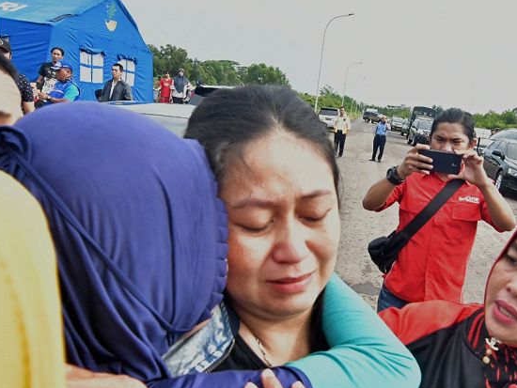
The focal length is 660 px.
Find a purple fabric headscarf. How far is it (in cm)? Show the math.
Position in the image: (121, 228)
Edges: (67, 104), (166, 375)
Span in the image = sqrt((166 - 67)**2 + (375 - 104)**2) = 289 px
Physical span ~ 42.4 cm
Distance from the camera = focal length * physical span / span in the image = 660 * 42.4 / 289 = 96.8 cm
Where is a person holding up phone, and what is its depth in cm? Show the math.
Position in the image: (449, 224)
Edges: (418, 300), (463, 111)
Span in the image = sqrt((463 - 418)**2 + (300 - 111)**2) = 194 px
Physical span ~ 76.3 cm
Distance from the camera = focal length * physical span / span in the image = 660 * 76.3 / 194 = 259.6 cm
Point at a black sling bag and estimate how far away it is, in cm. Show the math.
Position in the image: (399, 239)
Edges: (373, 262), (462, 179)
Span in the image = sqrt((462 - 373)**2 + (262 - 179)**2) = 122 px
Physical span ~ 48.3 cm
Distance from the camera = focal length * physical span / span in the image = 660 * 48.3 / 122 = 261.3 cm
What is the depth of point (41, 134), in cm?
95.7
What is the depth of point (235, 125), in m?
1.194
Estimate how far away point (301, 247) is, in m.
1.180
